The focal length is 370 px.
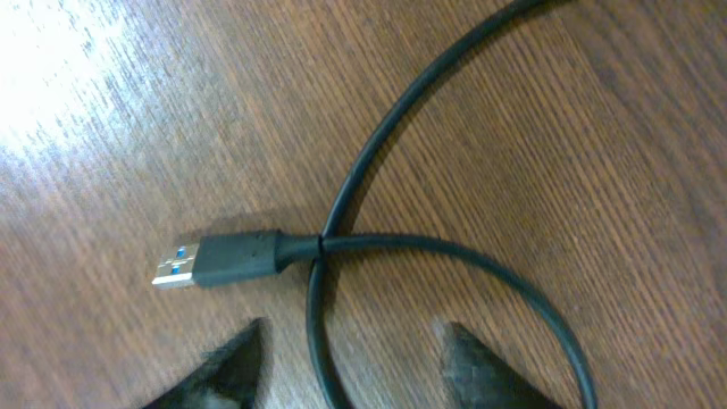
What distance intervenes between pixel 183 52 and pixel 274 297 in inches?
3.28

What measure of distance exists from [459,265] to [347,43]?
0.077 meters

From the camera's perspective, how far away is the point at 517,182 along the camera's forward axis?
0.371 feet

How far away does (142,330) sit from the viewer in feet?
0.385

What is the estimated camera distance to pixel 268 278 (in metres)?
0.116

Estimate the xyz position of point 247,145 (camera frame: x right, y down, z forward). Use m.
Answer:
(-0.036, -0.018, 0.117)

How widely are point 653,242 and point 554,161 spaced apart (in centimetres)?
3.9

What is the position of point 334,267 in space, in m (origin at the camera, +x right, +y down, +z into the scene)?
(-0.008, 0.020, 0.115)

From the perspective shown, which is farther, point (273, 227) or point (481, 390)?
point (273, 227)

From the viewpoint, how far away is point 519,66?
0.113 m

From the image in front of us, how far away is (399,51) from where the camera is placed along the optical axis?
0.115 m

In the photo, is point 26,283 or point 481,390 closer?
point 481,390

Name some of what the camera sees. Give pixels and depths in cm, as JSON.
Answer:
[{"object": "USB plug", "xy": [215, 260], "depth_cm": 10.8}]

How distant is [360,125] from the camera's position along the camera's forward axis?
0.115 metres

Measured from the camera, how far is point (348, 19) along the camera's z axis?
0.379 ft

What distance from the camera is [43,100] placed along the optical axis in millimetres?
119

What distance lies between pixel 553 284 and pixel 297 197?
84mm
